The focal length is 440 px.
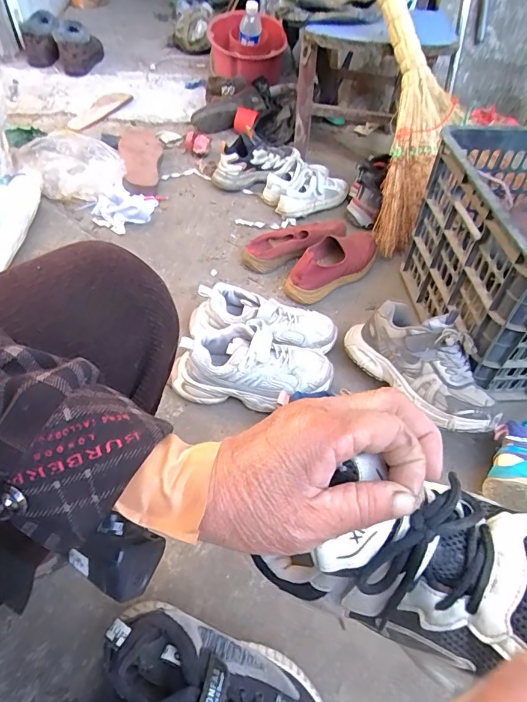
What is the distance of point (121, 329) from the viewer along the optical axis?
0.30m

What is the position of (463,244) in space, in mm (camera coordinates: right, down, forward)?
(305, -161, 670)

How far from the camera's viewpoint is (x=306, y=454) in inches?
7.39

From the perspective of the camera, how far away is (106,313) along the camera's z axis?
29.7 centimetres

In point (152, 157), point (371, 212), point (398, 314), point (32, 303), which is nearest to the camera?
point (32, 303)

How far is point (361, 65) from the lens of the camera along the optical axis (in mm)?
1332

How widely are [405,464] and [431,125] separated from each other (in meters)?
0.95

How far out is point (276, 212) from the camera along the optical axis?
1018 mm

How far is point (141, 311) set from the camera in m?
0.31

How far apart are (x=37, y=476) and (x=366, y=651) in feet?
1.40

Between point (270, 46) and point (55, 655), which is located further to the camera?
point (270, 46)

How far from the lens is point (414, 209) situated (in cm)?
93.3

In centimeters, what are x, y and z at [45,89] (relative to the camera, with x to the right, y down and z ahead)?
(-67.1, -80.7, 139.8)

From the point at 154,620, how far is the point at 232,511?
1.045 feet

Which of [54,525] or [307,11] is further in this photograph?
[307,11]

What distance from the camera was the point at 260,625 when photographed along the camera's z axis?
486 mm

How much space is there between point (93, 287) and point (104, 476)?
0.14 metres

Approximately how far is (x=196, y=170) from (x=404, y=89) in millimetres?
525

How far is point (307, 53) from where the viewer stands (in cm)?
97.2

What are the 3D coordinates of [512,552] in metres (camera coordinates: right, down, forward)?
(0.125, 0.101, 0.219)

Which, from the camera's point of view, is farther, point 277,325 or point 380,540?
point 277,325

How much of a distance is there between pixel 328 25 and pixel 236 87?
36.6 centimetres

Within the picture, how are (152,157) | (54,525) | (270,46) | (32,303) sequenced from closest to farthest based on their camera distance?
(54,525)
(32,303)
(152,157)
(270,46)
